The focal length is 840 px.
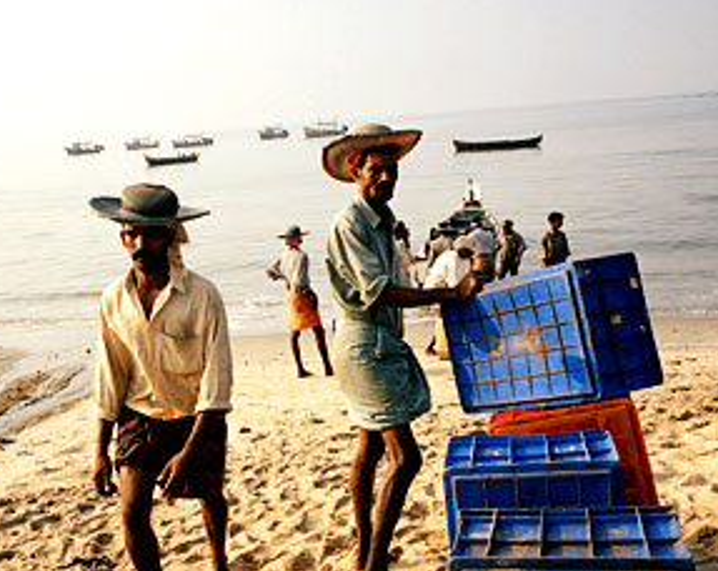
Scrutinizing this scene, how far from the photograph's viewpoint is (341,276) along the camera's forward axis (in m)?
4.22

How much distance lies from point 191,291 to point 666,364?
849 centimetres

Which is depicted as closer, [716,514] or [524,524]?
[524,524]

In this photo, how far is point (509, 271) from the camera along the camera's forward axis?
15304 mm

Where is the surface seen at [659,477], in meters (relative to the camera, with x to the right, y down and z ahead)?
(2.02, 1.32, 6.04)

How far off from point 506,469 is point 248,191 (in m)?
55.5

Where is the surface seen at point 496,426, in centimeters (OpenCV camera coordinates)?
(70, 75, 452)

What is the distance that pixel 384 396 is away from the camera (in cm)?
419

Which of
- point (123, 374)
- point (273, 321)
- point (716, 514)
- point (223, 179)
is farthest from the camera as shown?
point (223, 179)

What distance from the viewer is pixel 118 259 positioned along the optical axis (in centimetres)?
2933

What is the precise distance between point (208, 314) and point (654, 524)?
2091 millimetres

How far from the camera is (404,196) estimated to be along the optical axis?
145 feet

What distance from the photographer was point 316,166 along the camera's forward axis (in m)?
80.4

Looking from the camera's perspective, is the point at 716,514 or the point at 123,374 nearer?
the point at 123,374

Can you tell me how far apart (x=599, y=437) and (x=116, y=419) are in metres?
2.28

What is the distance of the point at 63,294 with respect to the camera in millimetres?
22505

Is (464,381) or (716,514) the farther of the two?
(716,514)

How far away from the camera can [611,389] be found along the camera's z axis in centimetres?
419

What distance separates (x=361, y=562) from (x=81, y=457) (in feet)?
13.5

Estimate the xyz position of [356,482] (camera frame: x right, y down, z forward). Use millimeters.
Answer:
(-23, 1057, 4493)

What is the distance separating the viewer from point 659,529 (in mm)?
2803

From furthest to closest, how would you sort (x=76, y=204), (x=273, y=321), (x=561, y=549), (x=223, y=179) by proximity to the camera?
1. (x=223, y=179)
2. (x=76, y=204)
3. (x=273, y=321)
4. (x=561, y=549)

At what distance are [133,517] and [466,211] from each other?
19.2 metres
